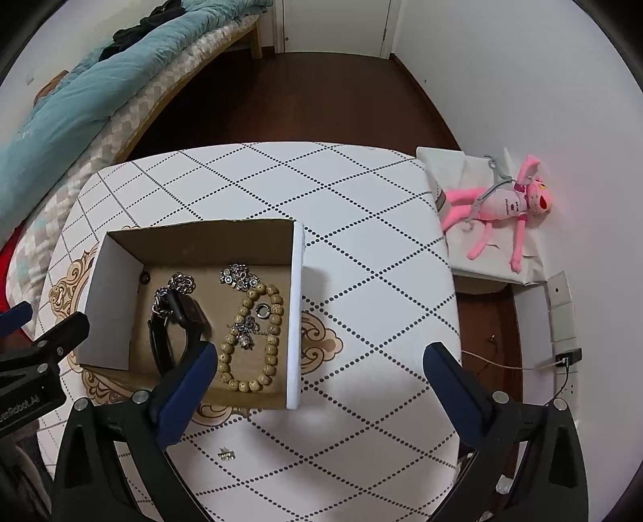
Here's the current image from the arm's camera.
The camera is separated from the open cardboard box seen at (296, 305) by 13.9 cm.
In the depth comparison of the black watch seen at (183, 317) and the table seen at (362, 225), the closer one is the black watch.
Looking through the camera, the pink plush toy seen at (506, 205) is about 49.3 cm away.
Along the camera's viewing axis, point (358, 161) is 28.0 cm out.
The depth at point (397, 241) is 23.9 cm.
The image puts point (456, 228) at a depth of 54.1 cm.
